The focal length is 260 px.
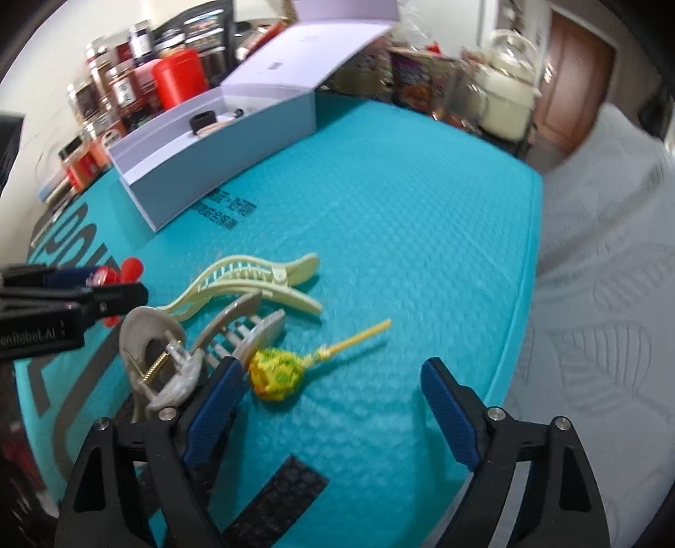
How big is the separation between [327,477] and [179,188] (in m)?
0.25

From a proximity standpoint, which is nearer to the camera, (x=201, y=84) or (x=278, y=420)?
(x=278, y=420)

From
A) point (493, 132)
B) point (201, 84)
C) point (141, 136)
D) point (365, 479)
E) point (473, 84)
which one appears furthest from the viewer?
point (201, 84)

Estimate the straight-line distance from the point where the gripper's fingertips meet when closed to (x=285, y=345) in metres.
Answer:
0.03

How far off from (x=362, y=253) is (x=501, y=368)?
116mm

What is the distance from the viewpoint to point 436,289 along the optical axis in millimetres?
154

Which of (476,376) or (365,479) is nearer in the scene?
(365,479)

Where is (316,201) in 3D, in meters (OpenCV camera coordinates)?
(-0.012, -0.070, 0.204)

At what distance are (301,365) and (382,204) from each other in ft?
0.46

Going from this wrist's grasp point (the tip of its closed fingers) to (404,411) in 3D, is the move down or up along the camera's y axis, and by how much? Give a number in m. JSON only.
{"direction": "down", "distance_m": 0.026}

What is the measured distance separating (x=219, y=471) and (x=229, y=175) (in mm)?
251

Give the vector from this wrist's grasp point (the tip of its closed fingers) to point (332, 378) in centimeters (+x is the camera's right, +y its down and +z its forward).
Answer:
(-0.1, 1.1, 0.2)

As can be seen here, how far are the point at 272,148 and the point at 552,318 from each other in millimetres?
363

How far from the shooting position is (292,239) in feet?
0.60

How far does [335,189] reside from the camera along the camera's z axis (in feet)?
0.69

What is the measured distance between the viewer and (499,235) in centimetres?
17.2

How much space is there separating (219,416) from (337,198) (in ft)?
0.59

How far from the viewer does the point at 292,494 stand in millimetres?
98

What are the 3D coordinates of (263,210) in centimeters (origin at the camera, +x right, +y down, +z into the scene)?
(-5.6, -6.3, 20.2)

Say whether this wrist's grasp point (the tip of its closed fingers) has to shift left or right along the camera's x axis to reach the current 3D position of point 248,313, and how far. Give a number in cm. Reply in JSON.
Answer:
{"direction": "left", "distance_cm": 4.8}

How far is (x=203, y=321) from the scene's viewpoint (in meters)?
0.15

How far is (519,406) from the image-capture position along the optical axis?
7.19 inches

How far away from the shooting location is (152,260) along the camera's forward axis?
18.2 centimetres

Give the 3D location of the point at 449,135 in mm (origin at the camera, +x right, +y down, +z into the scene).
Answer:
(143, -185, 252)

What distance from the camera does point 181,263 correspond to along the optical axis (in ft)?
0.58

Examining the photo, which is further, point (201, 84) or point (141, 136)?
point (201, 84)

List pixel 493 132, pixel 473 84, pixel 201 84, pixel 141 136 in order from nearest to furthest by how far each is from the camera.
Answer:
pixel 473 84
pixel 141 136
pixel 493 132
pixel 201 84
